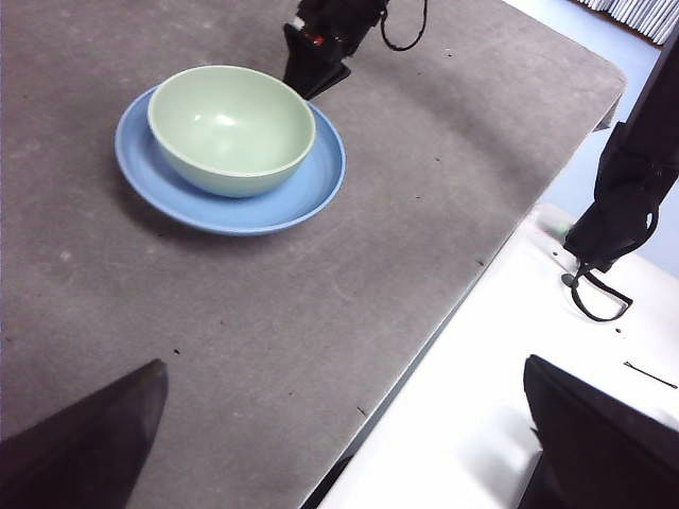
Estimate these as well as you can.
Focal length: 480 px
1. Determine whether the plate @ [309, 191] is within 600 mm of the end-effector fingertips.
yes
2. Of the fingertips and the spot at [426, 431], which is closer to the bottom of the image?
the spot at [426, 431]
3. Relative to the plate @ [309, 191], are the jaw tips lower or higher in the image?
lower
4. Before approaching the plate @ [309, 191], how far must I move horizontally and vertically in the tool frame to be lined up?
40 mm to the left, 39 mm down
